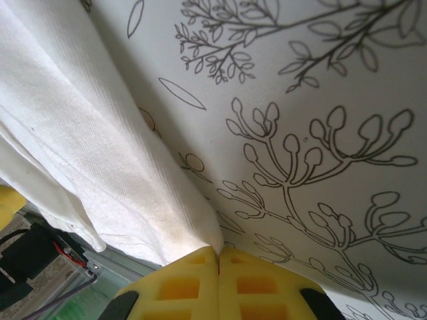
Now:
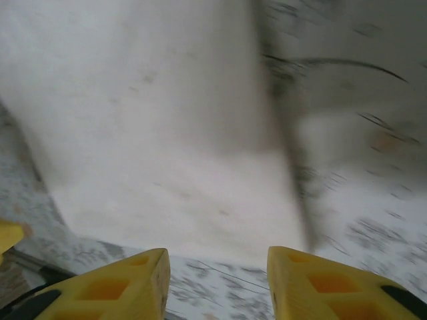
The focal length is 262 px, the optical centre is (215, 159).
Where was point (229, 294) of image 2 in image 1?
hidden
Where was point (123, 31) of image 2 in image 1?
out of view
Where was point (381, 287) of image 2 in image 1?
on the gripper
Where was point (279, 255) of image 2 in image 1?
on the gripper
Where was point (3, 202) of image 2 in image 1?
out of view
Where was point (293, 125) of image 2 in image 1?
out of view
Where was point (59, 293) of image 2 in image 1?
on the gripper
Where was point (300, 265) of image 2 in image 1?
on the gripper
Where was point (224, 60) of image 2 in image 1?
out of view
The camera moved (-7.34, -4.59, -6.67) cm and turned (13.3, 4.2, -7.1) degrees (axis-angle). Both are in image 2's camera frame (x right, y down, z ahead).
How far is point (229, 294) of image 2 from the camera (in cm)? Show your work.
In image 1: hidden, so can't triangulate
Depth by eye ≈ 19.7 cm
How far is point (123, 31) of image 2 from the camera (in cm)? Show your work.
In image 1: out of view, so can't triangulate
Depth by eye ≈ 15.2 cm
